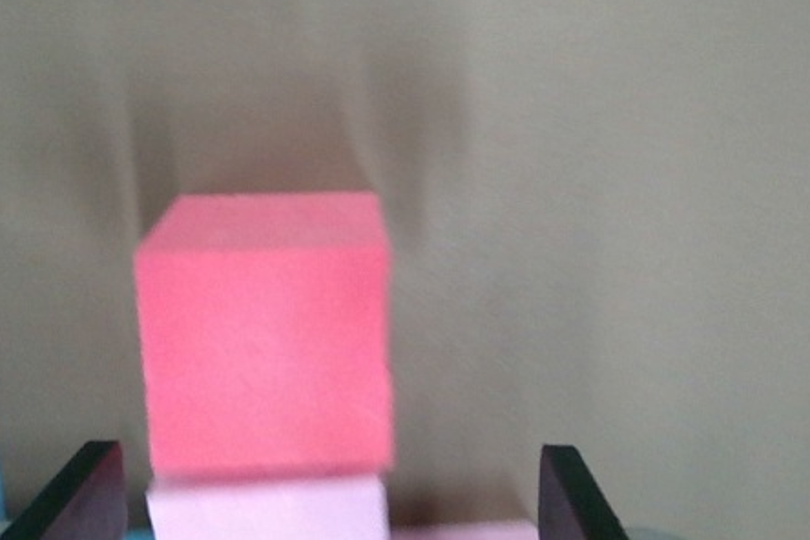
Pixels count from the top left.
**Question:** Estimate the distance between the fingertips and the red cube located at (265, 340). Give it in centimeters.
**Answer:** 3.8cm

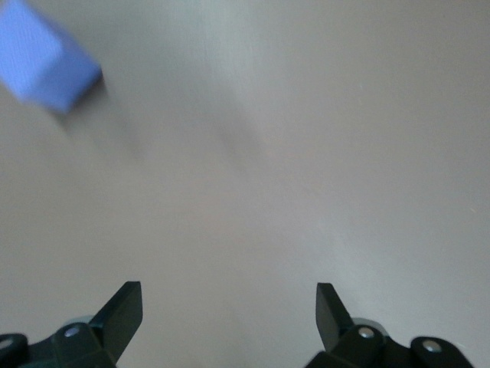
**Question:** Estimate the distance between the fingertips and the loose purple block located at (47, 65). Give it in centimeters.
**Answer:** 25.0cm

